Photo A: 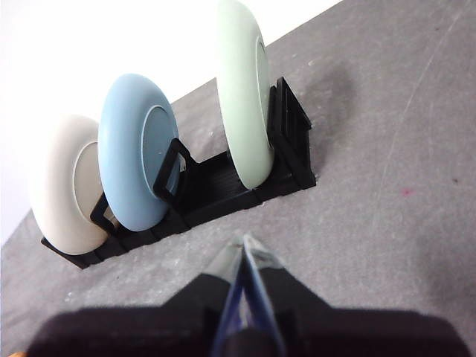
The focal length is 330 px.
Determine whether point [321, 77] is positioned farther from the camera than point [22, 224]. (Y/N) N
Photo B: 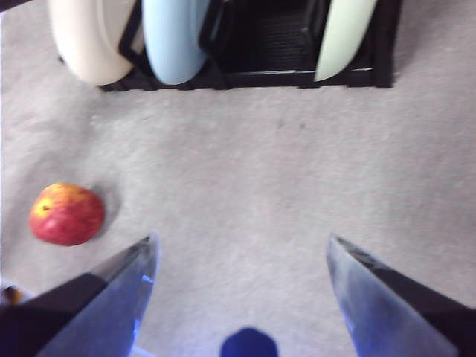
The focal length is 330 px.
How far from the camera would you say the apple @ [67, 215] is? That's 14.7 inches.
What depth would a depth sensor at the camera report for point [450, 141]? That's 11.0 inches.
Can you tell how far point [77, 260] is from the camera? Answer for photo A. Approximately 20.4 inches.
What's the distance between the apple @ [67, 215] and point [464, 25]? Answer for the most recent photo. I'd say 17.4 inches.
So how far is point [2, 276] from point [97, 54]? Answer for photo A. 21.2 inches
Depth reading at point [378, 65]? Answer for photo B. Approximately 11.6 inches.
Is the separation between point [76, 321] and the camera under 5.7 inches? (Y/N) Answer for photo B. Y
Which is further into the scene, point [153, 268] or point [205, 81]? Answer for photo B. Point [205, 81] lies farther out.
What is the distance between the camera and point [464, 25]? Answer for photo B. Estimated at 12.0 inches.
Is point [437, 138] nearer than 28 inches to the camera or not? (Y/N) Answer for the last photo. Y
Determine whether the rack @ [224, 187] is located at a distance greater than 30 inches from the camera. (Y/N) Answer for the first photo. N
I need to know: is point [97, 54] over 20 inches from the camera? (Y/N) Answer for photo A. Y
